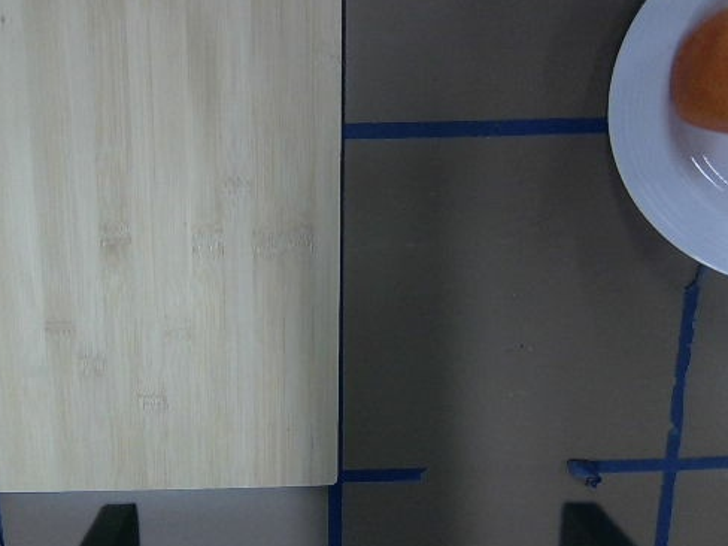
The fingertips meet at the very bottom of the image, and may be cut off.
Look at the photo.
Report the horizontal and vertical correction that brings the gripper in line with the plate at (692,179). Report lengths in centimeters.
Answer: Getting the TCP in line with the plate at (692,179) takes 24.3 cm right and 8.4 cm up.
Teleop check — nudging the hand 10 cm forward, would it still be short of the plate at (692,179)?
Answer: Yes
